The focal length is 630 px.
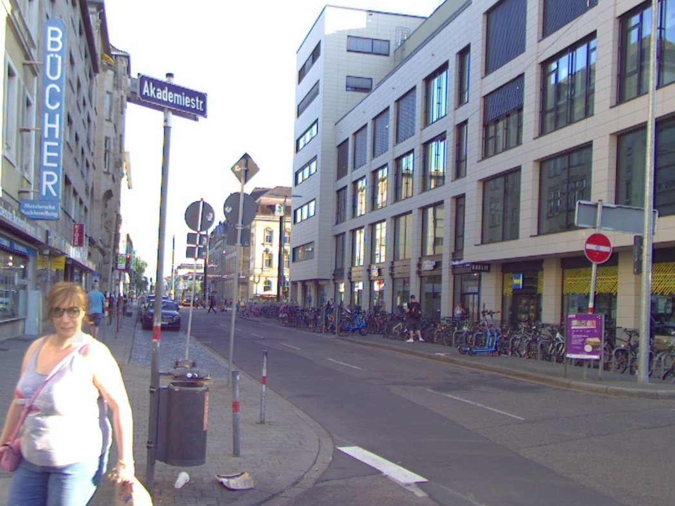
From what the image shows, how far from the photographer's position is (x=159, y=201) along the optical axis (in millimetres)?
4953

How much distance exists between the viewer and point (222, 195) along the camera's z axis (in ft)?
36.2

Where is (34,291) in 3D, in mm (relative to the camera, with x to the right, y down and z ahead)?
(-10173, 1211, 20184)

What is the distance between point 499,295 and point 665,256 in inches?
441

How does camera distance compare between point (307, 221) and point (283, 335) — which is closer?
point (283, 335)

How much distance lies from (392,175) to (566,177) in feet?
68.1

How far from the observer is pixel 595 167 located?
88.2 ft

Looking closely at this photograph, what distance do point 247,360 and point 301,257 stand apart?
5487 cm

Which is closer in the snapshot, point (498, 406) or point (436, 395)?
point (498, 406)

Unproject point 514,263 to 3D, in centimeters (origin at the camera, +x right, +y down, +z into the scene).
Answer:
(913, 63, 3452)

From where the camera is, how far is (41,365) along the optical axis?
8.79 feet

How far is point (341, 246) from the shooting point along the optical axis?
6595 centimetres

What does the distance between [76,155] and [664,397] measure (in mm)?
31885

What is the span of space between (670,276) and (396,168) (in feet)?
91.8

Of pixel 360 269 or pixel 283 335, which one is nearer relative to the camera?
pixel 283 335

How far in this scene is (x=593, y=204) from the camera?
1054 inches

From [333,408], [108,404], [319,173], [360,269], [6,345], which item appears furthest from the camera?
[319,173]

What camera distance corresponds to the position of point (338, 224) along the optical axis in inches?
2461

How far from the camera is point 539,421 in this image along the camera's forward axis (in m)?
8.51

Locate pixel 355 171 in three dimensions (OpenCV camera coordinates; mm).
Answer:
(1510, -7056, 58830)

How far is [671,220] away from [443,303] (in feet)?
62.6

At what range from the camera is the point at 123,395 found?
865 cm

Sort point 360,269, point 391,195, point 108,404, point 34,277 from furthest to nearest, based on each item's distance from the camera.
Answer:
point 360,269 → point 391,195 → point 34,277 → point 108,404
